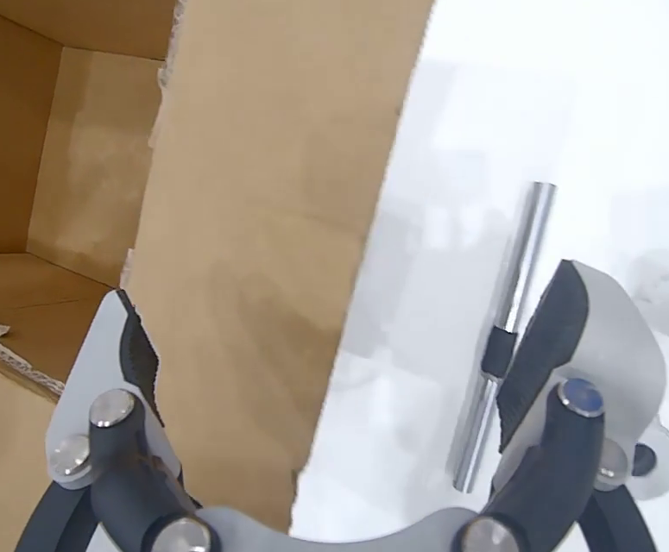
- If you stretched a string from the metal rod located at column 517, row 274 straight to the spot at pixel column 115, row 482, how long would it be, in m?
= 0.272
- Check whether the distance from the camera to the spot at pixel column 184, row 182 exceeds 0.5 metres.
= Nope
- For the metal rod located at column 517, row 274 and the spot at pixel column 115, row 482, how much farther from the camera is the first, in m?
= 0.215
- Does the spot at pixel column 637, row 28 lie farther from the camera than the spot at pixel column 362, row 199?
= Yep
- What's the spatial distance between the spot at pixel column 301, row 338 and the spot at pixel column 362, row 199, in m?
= 0.059
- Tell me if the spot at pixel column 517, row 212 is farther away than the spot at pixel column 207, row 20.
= Yep
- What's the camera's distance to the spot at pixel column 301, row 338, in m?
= 0.168
